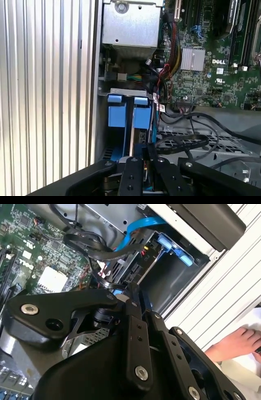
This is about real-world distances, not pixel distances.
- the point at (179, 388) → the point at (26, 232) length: 0.339 meters
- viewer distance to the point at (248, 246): 0.330 meters
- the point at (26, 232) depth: 0.285 meters
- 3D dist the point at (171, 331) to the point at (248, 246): 0.328 meters
